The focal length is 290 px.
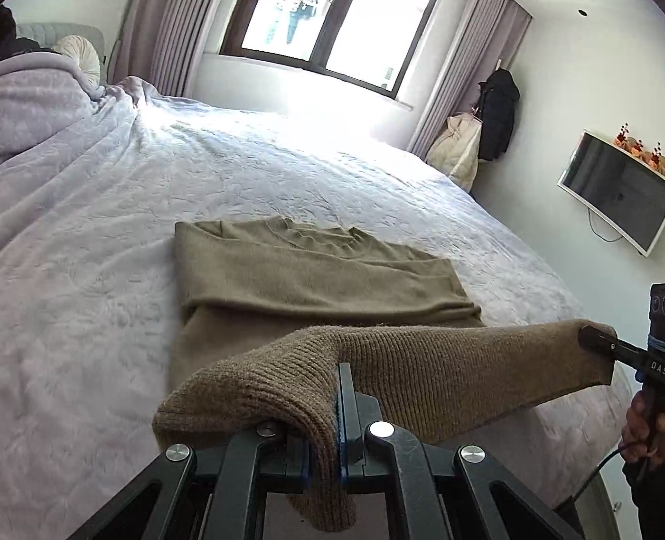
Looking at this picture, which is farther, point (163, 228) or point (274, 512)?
point (163, 228)

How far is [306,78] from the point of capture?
171.9 centimetres

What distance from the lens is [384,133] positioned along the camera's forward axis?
80.89 inches

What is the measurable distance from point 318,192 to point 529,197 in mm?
1758

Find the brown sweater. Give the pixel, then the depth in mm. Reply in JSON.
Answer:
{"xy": [304, 275], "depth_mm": 343}

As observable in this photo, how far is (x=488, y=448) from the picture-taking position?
0.741ft

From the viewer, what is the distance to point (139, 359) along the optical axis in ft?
0.64

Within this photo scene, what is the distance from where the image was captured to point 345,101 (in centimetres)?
186.9

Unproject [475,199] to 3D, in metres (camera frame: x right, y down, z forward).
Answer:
(1.166, -0.598, 2.142)

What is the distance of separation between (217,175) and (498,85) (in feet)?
7.04

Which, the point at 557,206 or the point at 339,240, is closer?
the point at 339,240

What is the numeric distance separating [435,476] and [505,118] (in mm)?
2374

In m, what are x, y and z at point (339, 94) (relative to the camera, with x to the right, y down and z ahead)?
(0.054, -1.265, 1.826)

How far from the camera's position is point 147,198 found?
0.41m

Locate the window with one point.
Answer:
[323, 14]

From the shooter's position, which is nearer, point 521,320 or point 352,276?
point 352,276

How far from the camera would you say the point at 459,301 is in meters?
0.39

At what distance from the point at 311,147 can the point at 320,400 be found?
1.01 m

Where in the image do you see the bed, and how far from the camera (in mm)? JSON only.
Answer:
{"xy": [85, 266], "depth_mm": 248}

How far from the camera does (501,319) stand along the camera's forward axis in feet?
1.42
